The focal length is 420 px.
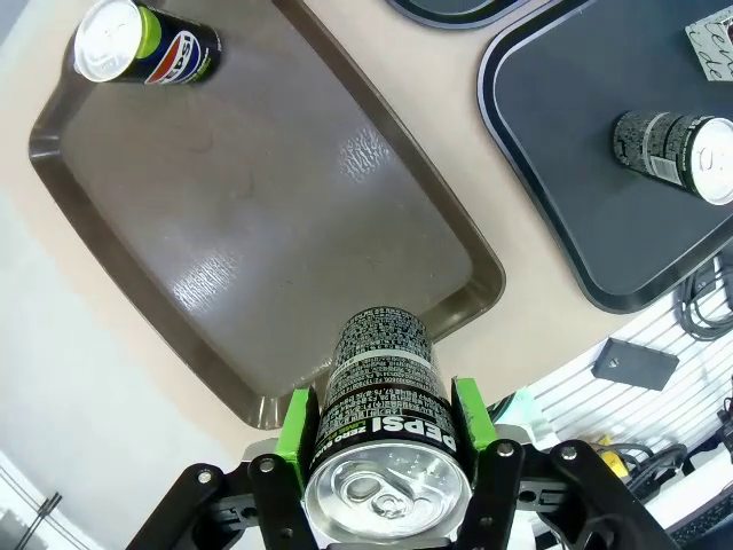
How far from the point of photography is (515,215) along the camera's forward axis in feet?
1.023

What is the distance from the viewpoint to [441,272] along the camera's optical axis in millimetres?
334

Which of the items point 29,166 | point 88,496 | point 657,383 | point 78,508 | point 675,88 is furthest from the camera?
point 78,508

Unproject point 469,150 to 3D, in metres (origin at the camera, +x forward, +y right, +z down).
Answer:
(0.295, 0.077, -0.098)

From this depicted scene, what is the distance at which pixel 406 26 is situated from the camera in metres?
0.262

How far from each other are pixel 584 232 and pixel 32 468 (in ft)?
12.285

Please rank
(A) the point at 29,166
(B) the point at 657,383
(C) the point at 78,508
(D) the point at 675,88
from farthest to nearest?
(C) the point at 78,508, (B) the point at 657,383, (A) the point at 29,166, (D) the point at 675,88

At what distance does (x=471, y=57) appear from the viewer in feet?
0.875

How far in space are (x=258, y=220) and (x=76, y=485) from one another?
9.864ft

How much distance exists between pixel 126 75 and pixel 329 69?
146 millimetres

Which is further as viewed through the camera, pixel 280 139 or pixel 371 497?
pixel 280 139

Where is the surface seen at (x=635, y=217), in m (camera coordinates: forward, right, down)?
(0.299, 0.229, -0.054)

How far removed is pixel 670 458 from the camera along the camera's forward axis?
1.842 feet

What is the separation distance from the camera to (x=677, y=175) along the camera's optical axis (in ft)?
0.632

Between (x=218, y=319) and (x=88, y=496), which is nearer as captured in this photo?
(x=218, y=319)

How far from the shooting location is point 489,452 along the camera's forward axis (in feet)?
0.318

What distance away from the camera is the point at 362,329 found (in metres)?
0.166

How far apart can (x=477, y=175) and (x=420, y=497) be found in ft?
0.839

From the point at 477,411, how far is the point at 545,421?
536 millimetres

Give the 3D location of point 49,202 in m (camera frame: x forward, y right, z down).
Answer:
(0.340, -0.331, -0.082)

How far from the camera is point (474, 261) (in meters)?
0.327

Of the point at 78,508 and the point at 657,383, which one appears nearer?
the point at 657,383

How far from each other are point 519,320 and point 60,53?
19.81 inches
